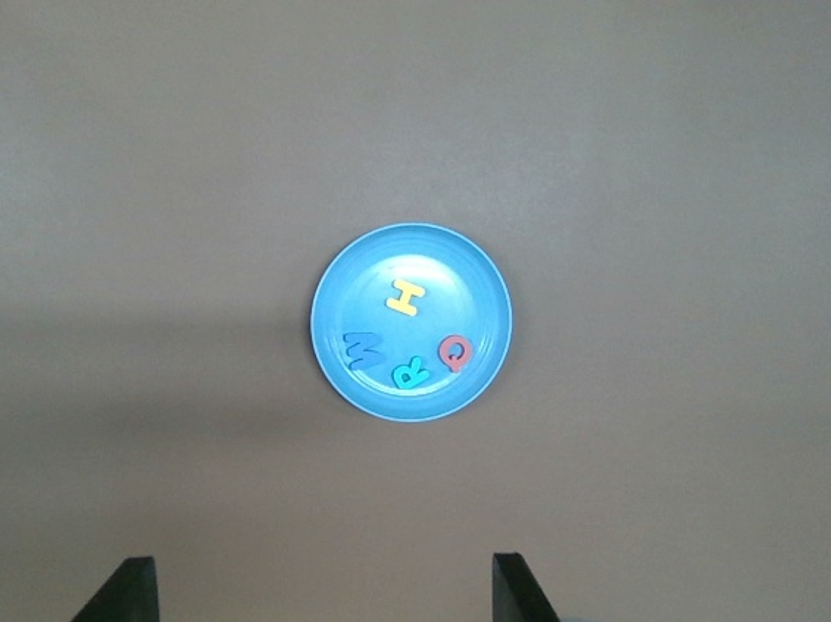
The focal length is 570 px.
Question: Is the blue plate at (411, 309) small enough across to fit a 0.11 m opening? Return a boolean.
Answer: false

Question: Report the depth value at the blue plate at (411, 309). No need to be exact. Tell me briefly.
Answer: Close to 0.57 m.

